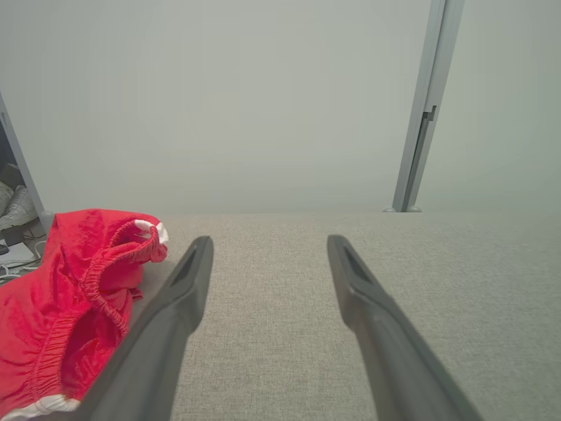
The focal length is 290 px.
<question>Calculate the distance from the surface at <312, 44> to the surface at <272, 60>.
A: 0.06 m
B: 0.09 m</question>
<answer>B</answer>
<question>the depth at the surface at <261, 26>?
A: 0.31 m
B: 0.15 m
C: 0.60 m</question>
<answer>C</answer>
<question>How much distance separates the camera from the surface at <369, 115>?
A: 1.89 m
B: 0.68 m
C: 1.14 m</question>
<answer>B</answer>
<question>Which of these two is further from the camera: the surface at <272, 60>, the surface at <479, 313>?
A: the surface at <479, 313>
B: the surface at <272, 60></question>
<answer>B</answer>
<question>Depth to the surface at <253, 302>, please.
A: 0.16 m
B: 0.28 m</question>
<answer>B</answer>
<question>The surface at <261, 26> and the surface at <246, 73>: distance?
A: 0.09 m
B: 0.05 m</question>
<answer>A</answer>
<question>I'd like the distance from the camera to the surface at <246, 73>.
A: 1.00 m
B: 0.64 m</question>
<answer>B</answer>
